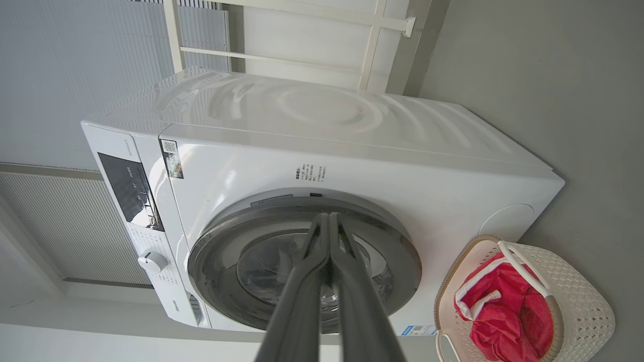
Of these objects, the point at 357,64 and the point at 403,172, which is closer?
the point at 403,172

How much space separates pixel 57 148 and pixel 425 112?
6.074 feet

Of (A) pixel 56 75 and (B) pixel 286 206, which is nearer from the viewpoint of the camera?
(B) pixel 286 206

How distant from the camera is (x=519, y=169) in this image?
0.422m

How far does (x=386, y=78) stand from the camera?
1.185m

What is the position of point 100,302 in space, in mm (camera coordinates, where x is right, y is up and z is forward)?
(-1602, -906, 1750)

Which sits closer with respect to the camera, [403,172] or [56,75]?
[403,172]

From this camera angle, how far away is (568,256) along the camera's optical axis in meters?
0.410

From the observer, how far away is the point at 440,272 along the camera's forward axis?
1.783ft

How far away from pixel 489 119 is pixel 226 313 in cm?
79.9

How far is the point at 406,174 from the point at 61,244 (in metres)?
2.372

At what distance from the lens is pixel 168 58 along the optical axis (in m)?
1.087

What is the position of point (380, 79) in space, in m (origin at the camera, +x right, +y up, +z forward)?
(0.290, 0.481, 1.186)

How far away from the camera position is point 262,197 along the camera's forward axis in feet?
1.339

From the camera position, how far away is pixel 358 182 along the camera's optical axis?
40.4cm

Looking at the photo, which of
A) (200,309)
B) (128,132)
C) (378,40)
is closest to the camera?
(128,132)

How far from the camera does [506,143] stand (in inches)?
20.26

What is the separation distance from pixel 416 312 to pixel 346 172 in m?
0.486

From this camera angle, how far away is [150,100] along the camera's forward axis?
0.470 meters

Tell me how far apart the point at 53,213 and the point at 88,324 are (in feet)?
2.580

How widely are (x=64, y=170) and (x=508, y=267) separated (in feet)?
6.747

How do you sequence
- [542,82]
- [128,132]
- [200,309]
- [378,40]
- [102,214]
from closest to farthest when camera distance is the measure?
[128,132] < [542,82] < [200,309] < [378,40] < [102,214]

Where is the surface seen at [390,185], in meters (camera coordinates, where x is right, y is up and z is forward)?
(0.117, -0.010, 0.407)
